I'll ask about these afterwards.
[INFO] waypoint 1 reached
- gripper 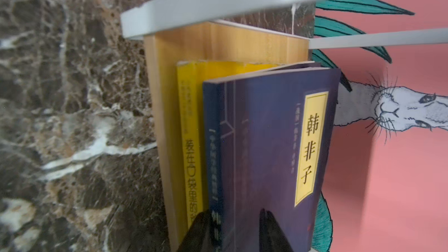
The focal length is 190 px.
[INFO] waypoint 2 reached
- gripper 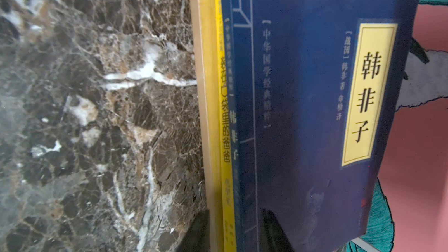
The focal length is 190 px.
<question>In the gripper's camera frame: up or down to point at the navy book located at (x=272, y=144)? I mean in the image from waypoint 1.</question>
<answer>In the picture, up.</answer>
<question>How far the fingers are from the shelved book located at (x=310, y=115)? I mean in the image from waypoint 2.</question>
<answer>About 7.3 centimeters straight-line.</answer>
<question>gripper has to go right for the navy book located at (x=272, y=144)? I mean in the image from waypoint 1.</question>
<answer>Yes</answer>
